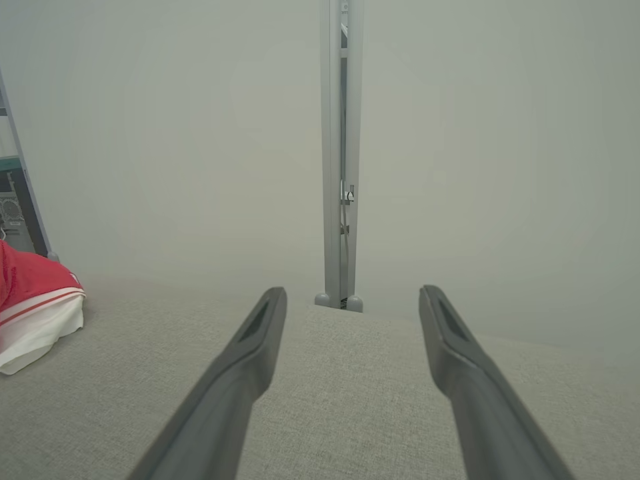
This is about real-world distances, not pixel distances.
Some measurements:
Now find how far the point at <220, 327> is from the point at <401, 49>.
55.2cm

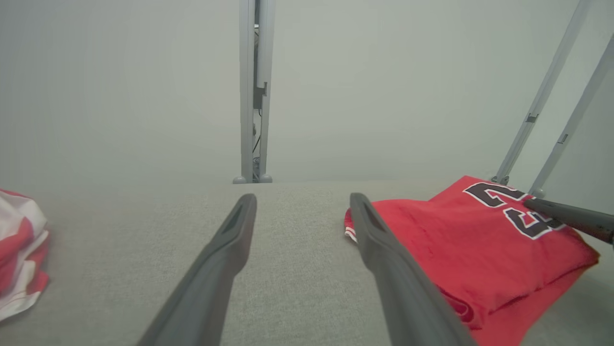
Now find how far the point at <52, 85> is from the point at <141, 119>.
17.3cm

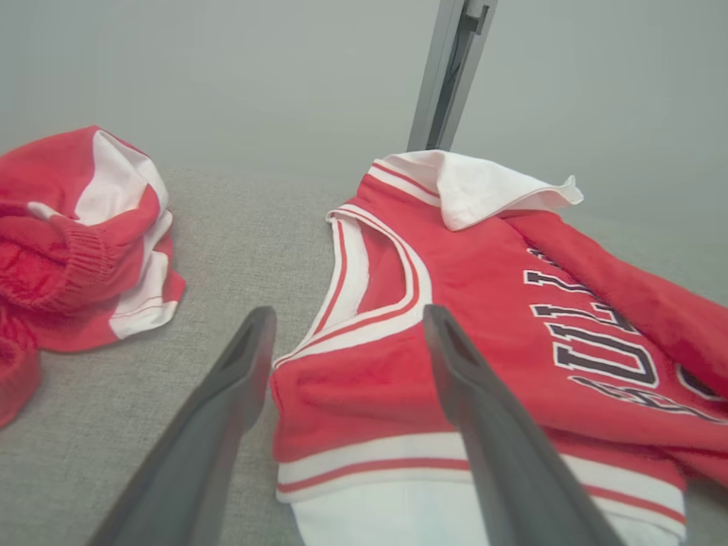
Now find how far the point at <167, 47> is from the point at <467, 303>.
55.8cm

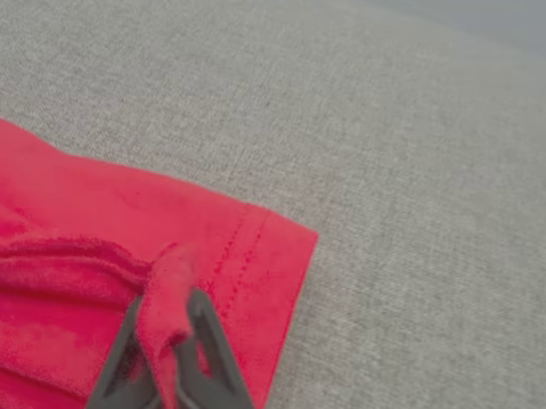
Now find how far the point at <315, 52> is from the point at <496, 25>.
35.6cm

